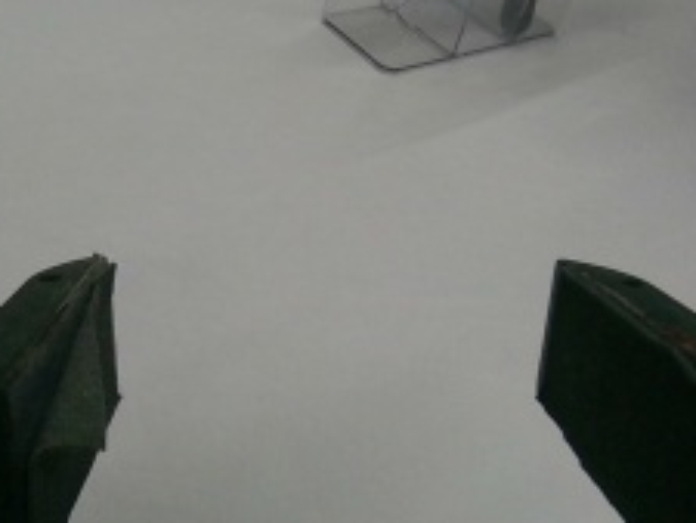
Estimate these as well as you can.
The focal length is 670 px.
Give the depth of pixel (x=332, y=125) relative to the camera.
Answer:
29.0 cm
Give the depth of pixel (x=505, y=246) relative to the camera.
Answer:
26.0 cm
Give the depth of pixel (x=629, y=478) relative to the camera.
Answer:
8.5 cm
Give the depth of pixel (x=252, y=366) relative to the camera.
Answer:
19.6 cm
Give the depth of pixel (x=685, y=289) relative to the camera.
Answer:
26.6 cm
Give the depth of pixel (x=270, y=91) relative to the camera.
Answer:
29.9 cm
